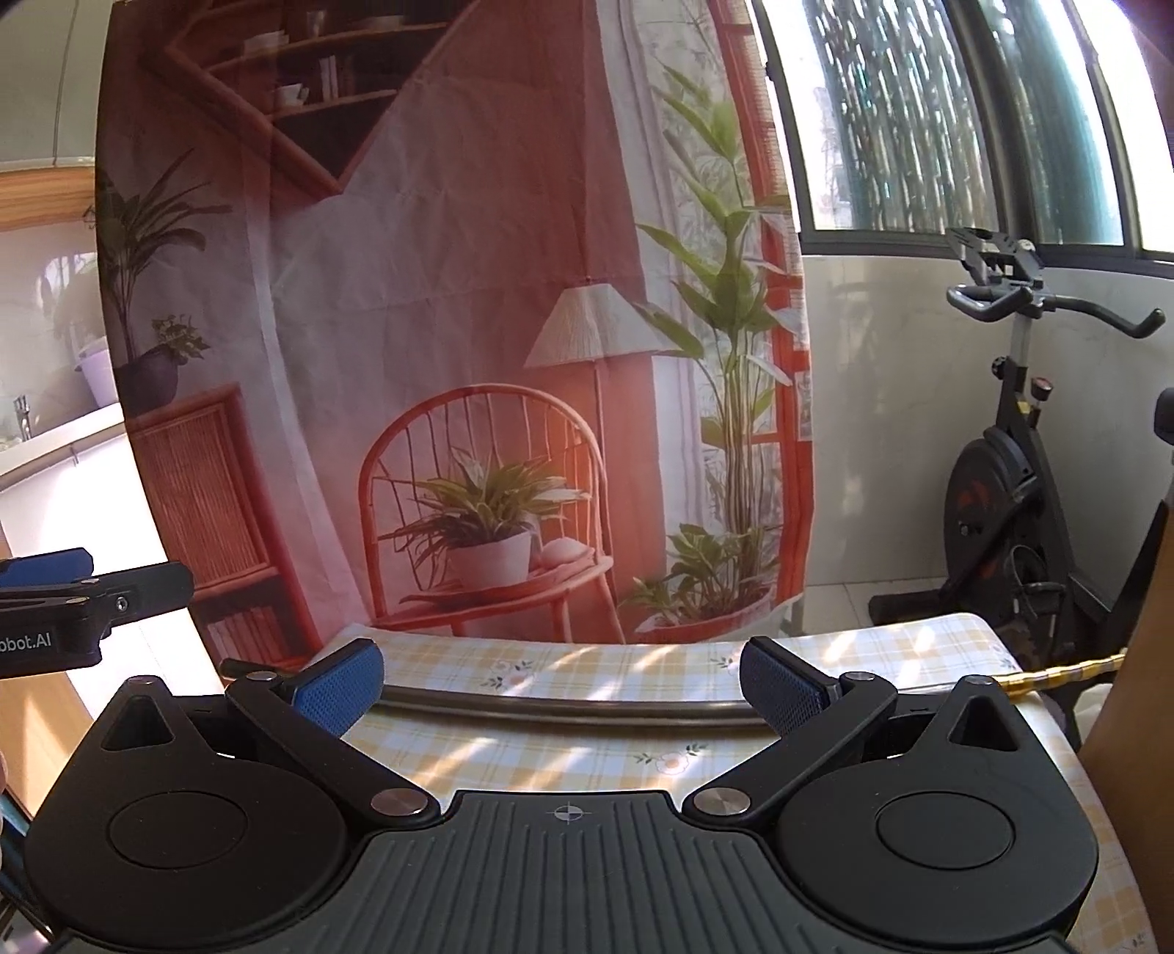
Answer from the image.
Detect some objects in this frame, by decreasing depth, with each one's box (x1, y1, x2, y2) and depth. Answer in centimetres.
printed fabric backdrop: [94, 0, 812, 666], 75.6 cm
long metal rod: [221, 651, 1125, 729], 55.1 cm

